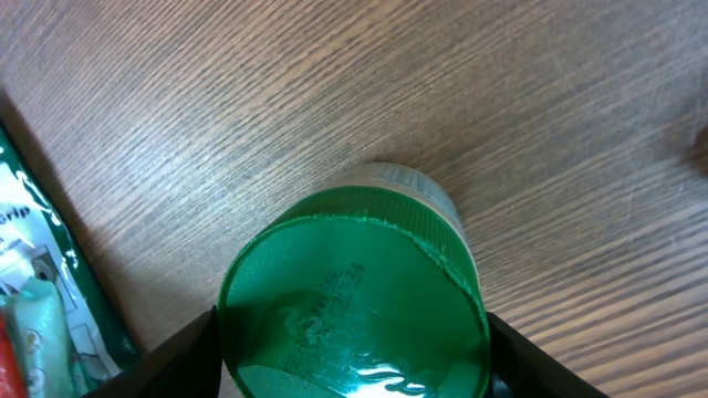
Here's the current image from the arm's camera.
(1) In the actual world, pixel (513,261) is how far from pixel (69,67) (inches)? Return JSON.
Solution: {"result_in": 9}
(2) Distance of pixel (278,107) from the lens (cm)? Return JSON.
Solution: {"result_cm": 16}
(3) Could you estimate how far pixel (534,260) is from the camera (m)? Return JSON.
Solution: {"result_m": 0.15}
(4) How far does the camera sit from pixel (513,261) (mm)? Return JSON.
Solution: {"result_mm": 154}
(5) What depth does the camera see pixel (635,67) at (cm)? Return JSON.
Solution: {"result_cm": 13}
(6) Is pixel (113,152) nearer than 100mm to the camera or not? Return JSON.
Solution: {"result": false}
